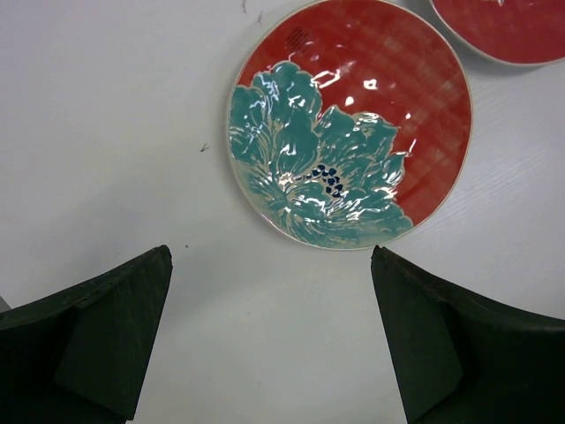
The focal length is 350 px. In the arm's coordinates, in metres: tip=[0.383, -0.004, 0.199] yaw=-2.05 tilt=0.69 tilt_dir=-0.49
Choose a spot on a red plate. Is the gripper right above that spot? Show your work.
Red plate: pixel (513, 31)
Where the gripper would land: (275, 199)
Gap right in the image: about 0.208 m
Gap up in the image: about 0.146 m
Image right, in the arm's axes = (cos(yaw), sin(yaw)) = (cos(-2.05), sin(-2.05)) = (-0.461, -0.887)
Image up, in the arm's axes = (-sin(yaw), cos(yaw)) = (0.887, -0.461)
Move = gap right * image right + gap up * image up = 0.208 * (-0.461, -0.887) + 0.146 * (0.887, -0.461) = (0.034, -0.252) m
Target = tip + move = (0.383, -0.004) + (0.034, -0.252) = (0.417, -0.256) m
Length of the move = sqrt(0.034^2 + (-0.252)^2) = 0.254 m
Lined up (within 0.02 m)? 0.254 >= 0.02, so no
